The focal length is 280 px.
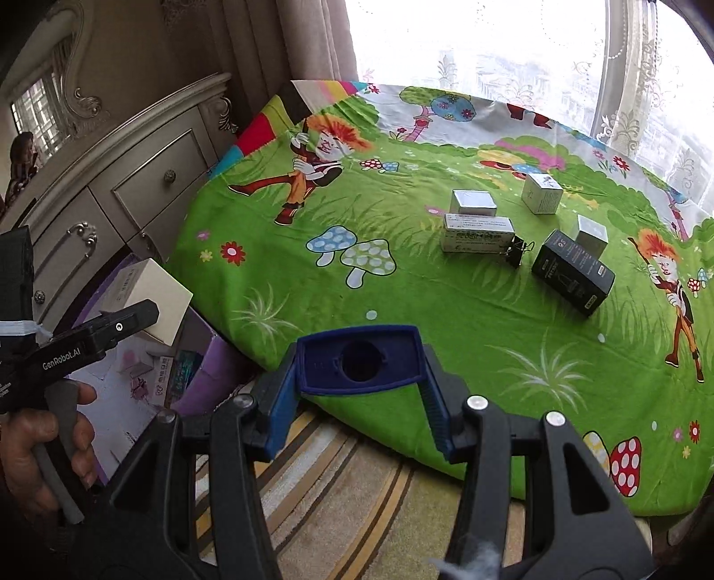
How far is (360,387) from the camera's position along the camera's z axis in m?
0.096

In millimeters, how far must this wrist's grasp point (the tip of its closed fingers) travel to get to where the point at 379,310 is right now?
108

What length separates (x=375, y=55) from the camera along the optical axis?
1.685 feet

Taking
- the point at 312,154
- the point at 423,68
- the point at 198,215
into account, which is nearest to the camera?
the point at 198,215

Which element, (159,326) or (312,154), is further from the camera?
(312,154)

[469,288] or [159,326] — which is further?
[469,288]

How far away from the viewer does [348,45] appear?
1.482ft

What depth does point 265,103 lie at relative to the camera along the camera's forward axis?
480 mm

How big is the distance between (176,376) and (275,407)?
331 millimetres

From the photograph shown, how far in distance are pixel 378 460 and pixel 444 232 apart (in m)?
0.208

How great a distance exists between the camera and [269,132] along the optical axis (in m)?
0.375

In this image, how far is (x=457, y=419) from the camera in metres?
0.069

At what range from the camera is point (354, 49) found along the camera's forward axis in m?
0.471

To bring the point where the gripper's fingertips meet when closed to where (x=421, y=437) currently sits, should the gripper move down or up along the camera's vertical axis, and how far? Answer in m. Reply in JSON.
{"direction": "down", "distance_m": 0.077}

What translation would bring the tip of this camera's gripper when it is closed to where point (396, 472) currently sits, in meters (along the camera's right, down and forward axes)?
(0.024, 0.101, 0.027)

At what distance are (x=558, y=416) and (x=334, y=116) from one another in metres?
0.531

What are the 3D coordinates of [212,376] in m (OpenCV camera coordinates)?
(-0.141, 0.095, 0.221)

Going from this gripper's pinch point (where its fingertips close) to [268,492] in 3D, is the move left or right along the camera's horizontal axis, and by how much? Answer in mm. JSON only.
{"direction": "left", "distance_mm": 60}

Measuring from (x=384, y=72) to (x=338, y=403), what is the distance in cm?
70.4

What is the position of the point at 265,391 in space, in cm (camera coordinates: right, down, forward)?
(-3.1, 3.8, 8.0)

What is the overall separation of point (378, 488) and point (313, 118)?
509 mm

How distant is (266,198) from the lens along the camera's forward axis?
0.348m

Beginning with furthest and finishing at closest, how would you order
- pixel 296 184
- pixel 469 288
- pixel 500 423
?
1. pixel 296 184
2. pixel 469 288
3. pixel 500 423

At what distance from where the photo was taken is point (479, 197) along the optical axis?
0.266 m

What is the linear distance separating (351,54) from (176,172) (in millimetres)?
464

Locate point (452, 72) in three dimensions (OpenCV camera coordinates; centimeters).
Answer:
(20.8, -46.7, 47.2)

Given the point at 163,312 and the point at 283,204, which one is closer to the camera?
the point at 163,312
